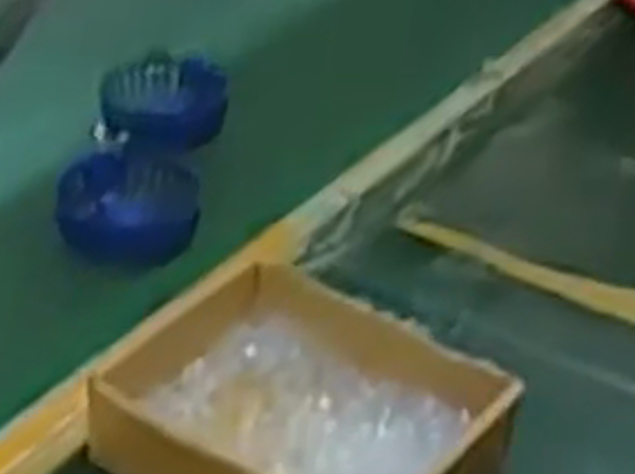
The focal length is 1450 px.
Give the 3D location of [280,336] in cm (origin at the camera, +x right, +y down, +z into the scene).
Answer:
(-1.9, 5.0, 73.0)

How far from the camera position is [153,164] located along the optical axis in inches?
34.43

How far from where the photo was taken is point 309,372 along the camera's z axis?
2.362 ft

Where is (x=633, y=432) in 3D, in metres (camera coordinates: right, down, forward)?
(0.151, 0.094, 0.714)

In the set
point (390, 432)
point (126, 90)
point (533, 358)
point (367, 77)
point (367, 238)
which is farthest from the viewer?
point (367, 77)

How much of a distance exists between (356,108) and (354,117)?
12mm

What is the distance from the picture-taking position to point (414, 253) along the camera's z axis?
84.3 cm

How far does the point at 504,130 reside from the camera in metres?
0.929

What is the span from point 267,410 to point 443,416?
0.291 ft

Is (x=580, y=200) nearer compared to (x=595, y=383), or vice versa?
(x=595, y=383)

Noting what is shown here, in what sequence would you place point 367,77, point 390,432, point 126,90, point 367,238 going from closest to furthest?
point 390,432 < point 367,238 < point 126,90 < point 367,77

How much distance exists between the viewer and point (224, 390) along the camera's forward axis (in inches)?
28.38

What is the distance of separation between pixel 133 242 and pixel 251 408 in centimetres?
16.0

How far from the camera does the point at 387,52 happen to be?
3.618 feet

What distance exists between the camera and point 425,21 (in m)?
1.168

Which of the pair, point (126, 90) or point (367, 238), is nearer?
point (367, 238)

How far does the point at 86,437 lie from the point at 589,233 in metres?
0.334

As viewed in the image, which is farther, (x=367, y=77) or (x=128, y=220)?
(x=367, y=77)

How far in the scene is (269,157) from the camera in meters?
0.947

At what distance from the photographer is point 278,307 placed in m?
0.736

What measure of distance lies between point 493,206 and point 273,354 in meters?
0.195

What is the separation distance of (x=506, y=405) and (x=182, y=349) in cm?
15.7

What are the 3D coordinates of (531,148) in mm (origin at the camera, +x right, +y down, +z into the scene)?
(131, -55, 910)
